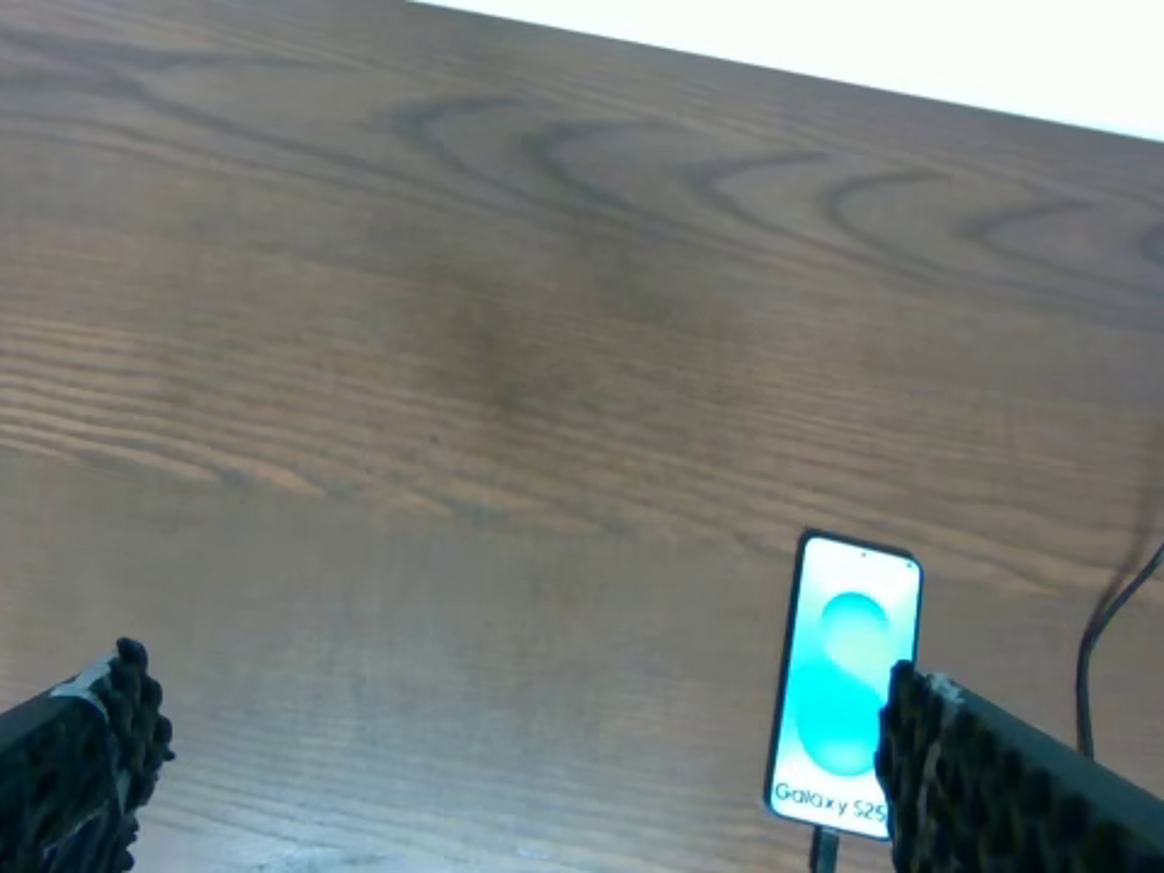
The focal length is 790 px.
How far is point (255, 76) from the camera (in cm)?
51.8
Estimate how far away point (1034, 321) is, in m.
0.533
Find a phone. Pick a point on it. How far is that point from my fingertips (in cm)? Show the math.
Where the fingertips would meet: at (519, 716), depth ~ 9.5 cm
Phone: at (852, 634), depth ~ 45.3 cm
Ahead = object depth - fingertip depth = 45.3 - 9.5 = 35.8 cm
Right of the fingertips ~ 18.8 cm
Down from the fingertips ~ 8.0 cm
Straight-line distance = sqrt(ahead**2 + right**2 + down**2) = sqrt(35.8**2 + 18.8**2 + 8.0**2) = 41.2 cm
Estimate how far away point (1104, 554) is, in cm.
49.2
